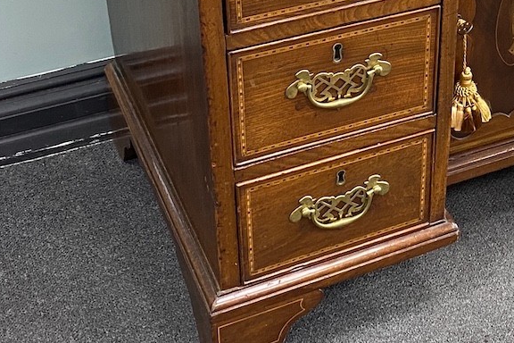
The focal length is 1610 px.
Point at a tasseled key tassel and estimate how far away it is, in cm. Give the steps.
Pixel: (468, 96)
Opposite edges: (462, 20), (468, 132)
Size in the image = √((468 − 462)² + (132 − 20)²) = 112 px
Real size ≈ 13.8 cm
Distance from the camera = focal length × real size ÷ size in the image = 1610 × 13.8 ÷ 112 = 198.4 cm
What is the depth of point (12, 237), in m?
2.045
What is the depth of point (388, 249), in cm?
188.8
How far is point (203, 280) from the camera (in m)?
1.819
